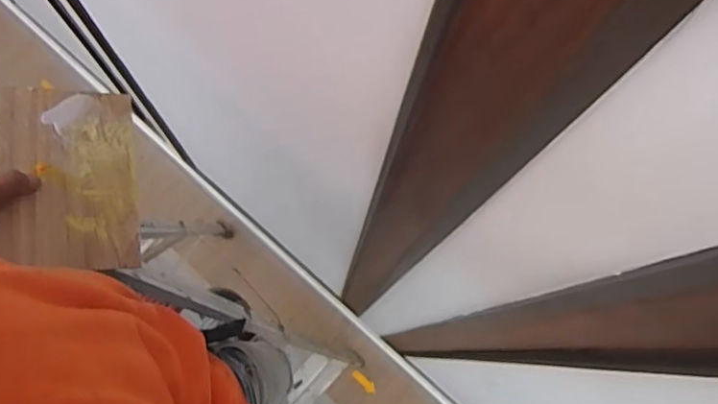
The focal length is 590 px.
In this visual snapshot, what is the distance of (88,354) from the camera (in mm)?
306

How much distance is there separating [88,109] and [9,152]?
0.370 feet

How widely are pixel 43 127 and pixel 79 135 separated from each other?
41 mm

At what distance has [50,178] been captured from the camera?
68.3cm

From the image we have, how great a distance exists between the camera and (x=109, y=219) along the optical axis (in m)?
0.689

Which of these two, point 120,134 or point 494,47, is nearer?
point 494,47

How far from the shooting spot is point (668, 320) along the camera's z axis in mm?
433

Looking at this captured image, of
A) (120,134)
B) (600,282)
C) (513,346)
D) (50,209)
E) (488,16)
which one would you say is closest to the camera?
(488,16)

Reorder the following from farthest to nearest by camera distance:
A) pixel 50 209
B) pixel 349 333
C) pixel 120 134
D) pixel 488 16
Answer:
1. pixel 349 333
2. pixel 120 134
3. pixel 50 209
4. pixel 488 16

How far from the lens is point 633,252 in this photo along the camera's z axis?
1.306 feet

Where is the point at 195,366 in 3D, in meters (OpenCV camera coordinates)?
(-0.148, 0.148, 0.529)

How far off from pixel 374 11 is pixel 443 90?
3.608ft

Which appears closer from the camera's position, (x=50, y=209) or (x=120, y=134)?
(x=50, y=209)

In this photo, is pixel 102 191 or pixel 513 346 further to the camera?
pixel 513 346

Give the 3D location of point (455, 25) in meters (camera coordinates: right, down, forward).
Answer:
(0.057, -0.104, 0.349)

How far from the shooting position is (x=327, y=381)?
2.539 m

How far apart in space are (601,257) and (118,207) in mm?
535

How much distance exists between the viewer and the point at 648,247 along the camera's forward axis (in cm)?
37.6

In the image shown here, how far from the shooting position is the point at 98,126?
0.742 metres

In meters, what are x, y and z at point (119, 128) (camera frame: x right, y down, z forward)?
(-0.311, -0.096, 0.754)

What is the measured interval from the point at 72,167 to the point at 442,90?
1.618 feet

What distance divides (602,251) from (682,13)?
241 mm

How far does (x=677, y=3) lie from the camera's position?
222mm
